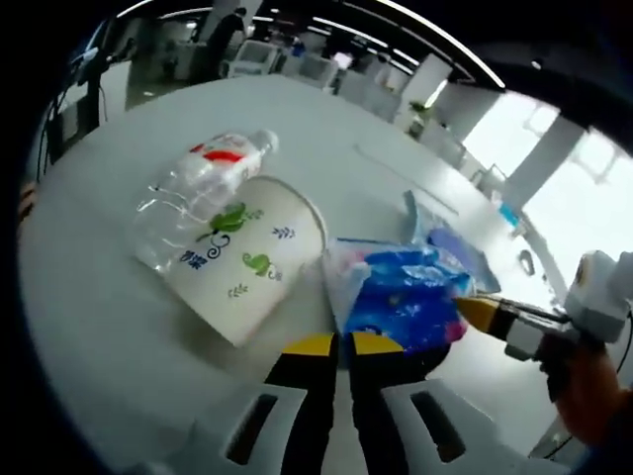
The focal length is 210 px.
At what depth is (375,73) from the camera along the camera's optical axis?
1.824 metres

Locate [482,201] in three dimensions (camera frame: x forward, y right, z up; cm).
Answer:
(80.9, 68.8, 20.3)

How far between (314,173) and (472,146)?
4354mm

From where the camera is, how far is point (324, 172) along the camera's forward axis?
0.277m

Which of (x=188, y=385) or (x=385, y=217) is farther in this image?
(x=385, y=217)

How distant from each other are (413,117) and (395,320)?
3680mm

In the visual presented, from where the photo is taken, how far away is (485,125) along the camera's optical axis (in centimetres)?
287.1

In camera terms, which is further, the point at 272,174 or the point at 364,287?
the point at 272,174

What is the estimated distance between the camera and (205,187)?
106 millimetres

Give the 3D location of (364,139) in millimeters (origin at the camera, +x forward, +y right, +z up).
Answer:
(470, 68, 259)

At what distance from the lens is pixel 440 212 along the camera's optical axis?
0.396 m

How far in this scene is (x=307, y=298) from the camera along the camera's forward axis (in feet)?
0.498

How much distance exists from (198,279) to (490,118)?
4781 millimetres

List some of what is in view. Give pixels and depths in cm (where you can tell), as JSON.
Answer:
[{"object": "blue tissue packet", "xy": [401, 297], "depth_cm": 15.3}, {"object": "white table", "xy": [88, 297]}, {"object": "clear plastic bottle", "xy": [197, 193]}, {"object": "paper cup", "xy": [247, 262], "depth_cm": 8.7}, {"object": "pouch", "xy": [444, 242]}]

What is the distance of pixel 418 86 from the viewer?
3934 millimetres

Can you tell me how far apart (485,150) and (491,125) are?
669 mm

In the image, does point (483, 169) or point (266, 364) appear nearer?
point (266, 364)

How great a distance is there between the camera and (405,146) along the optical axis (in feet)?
2.079
